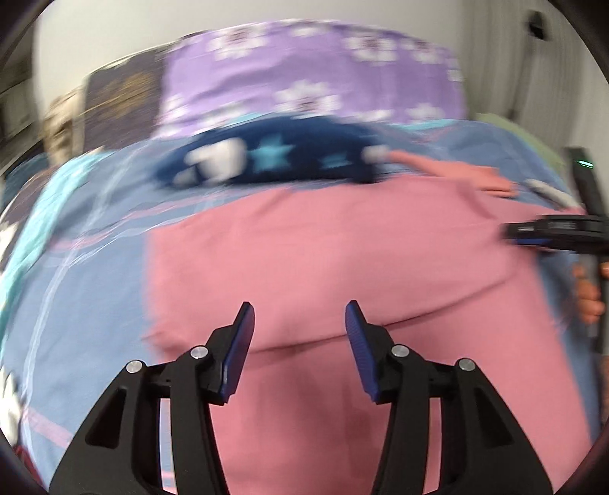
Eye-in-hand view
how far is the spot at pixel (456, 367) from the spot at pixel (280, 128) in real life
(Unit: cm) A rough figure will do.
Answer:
34cm
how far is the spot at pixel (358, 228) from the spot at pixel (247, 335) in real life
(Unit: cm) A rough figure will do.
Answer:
17cm
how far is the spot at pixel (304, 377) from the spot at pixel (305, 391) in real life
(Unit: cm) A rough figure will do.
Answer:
1cm
